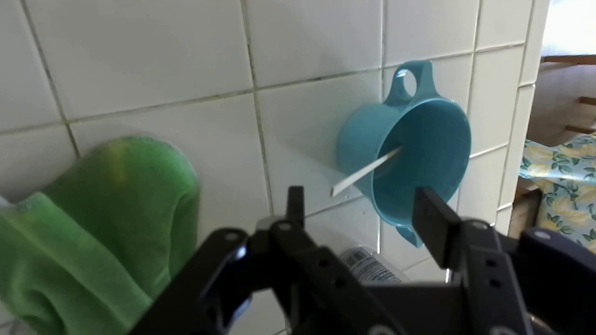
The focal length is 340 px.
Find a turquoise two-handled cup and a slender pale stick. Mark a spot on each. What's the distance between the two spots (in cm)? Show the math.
Turquoise two-handled cup: at (430, 149), depth ≈ 27.8 cm
Slender pale stick: at (366, 171), depth ≈ 22.9 cm
Gap in the image plane ≈ 6.4 cm
Depth gap = 27.8 − 22.9 = 4.9 cm
Distance = √(gap in the image plane² + depth gap²) = √(6.4² + 4.9²) = 8.1 cm
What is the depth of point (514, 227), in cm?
150.6
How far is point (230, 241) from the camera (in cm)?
11.2
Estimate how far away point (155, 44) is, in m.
0.196
